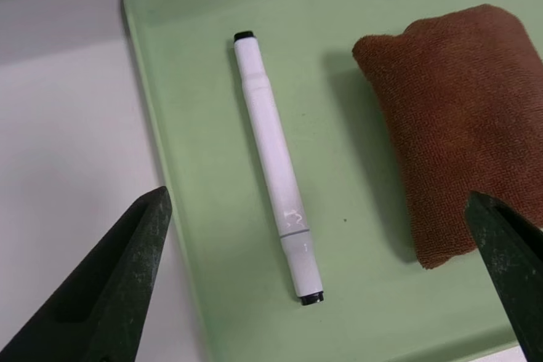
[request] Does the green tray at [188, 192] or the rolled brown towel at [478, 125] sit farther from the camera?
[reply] The green tray
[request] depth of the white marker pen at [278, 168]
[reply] 20.6cm
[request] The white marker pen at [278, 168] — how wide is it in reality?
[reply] 1.6cm
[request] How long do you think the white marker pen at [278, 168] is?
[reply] 15.0cm
